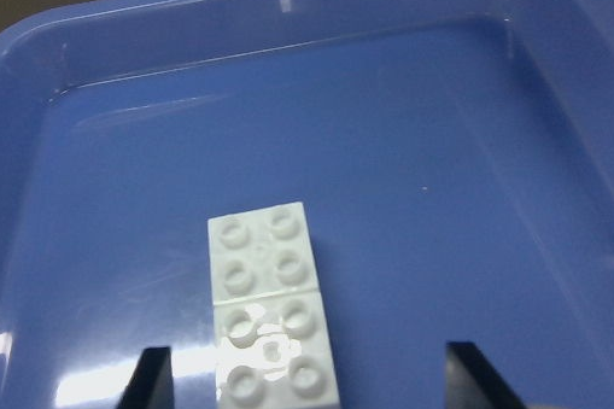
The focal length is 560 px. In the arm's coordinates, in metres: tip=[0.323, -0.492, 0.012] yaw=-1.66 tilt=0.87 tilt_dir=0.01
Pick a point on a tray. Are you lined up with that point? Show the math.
Tray: at (444, 93)
Where the gripper would land if lowered straight down: (306, 367)
Offset right in the image ~ 0.065 m
Offset up in the image ~ 0.113 m
Image right, in the arm's axes = (cos(yaw), sin(yaw)) = (cos(-1.66), sin(-1.66)) = (-0.089, -0.996)
Image up, in the arm's axes = (-sin(yaw), cos(yaw)) = (0.996, -0.089)
Move = offset right * image right + offset up * image up = 0.065 * (-0.089, -0.996) + 0.113 * (0.996, -0.089) = (0.107, -0.075) m
Goal = tip + move = (0.323, -0.492) + (0.107, -0.075) = (0.430, -0.567) m
Length of the move = sqrt(0.107**2 + (-0.075)**2) = 0.131 m
Lined up (within 0.02 m)? 0.131 >= 0.02, so no
